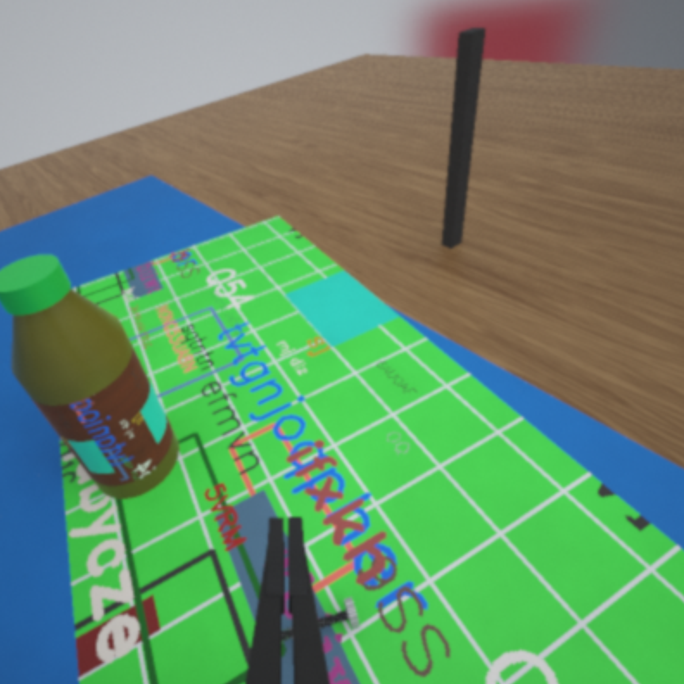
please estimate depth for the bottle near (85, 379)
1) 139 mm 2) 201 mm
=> 2
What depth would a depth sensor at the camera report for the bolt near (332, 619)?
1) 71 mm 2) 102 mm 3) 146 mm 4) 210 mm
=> 4
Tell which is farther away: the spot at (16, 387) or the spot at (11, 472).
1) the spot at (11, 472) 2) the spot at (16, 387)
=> 2
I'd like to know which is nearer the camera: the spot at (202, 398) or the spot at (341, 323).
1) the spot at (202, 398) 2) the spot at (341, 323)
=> 1
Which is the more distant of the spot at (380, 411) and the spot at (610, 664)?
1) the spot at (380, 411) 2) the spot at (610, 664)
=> 1
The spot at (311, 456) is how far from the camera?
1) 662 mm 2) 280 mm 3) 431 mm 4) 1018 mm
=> 2
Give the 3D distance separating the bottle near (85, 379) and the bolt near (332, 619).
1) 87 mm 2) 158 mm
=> 2
